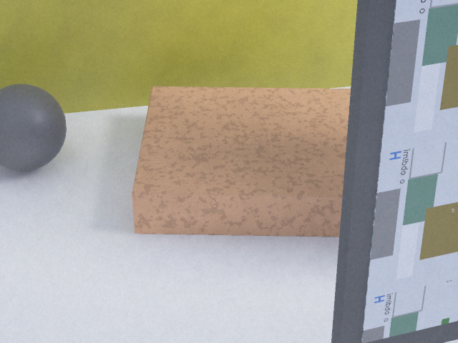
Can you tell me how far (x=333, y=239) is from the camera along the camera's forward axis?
23.53 inches

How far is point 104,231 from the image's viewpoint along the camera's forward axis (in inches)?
23.79

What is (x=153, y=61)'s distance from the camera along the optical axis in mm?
710

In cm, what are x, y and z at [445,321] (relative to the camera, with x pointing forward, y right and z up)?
(39.5, 8.5, -5.9)

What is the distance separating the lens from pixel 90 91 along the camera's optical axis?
714 millimetres

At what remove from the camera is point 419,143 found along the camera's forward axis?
1.115 ft

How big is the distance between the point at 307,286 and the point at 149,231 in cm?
10.3

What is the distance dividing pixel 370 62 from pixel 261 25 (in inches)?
15.80

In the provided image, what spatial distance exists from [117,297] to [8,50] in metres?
0.220

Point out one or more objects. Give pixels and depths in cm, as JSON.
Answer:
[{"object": "box", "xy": [242, 161], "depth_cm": 61.2}]

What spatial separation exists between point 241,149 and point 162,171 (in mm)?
54

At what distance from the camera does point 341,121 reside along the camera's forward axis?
2.137 feet

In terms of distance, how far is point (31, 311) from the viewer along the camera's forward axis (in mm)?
545

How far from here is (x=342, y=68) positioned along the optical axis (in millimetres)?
743

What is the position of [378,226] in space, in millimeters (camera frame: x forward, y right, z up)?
(355, 53, -20)

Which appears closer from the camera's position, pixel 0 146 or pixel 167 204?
pixel 167 204

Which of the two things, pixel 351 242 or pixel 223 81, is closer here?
pixel 351 242

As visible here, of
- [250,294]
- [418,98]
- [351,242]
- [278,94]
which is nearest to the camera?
[418,98]
